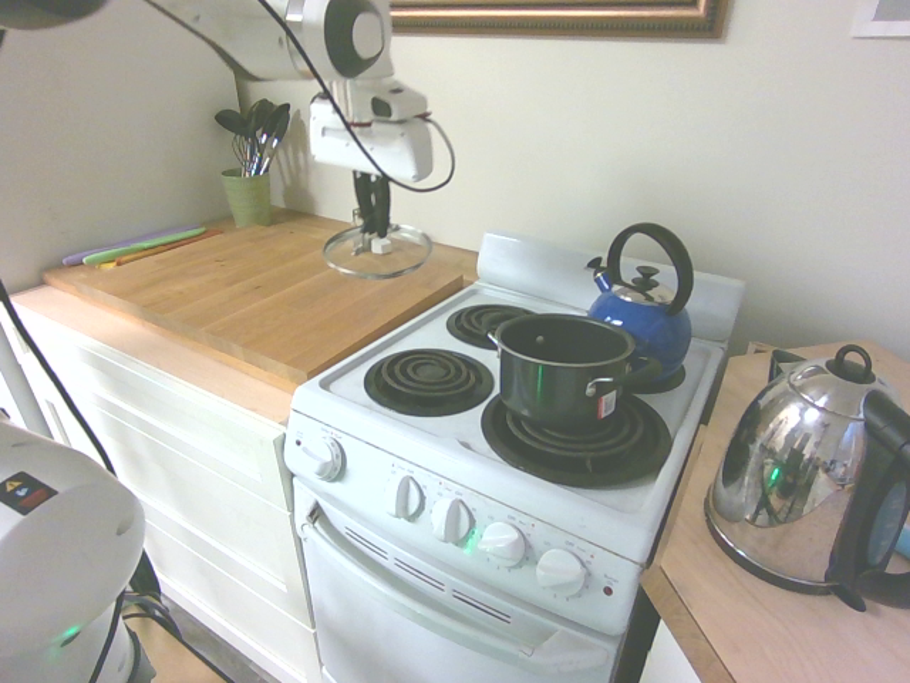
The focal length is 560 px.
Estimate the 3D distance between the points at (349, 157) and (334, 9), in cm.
22.3
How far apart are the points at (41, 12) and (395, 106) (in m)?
0.46
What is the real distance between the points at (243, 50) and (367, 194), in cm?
24.4
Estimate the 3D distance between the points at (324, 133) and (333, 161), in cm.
3.9
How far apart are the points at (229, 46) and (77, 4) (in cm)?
37.9
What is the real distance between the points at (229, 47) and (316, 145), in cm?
20.8
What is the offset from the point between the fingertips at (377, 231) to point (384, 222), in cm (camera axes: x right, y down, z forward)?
1.2, -1.1, -1.1
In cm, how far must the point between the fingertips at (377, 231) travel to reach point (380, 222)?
2.3
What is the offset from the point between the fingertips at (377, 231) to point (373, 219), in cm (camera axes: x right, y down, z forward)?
-0.3, -1.2, -2.2
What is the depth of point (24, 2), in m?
0.26
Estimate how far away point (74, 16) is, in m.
0.28
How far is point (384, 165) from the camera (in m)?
0.75
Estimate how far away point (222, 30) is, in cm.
59.0
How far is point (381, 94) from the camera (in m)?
0.70
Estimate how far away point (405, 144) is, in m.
0.71
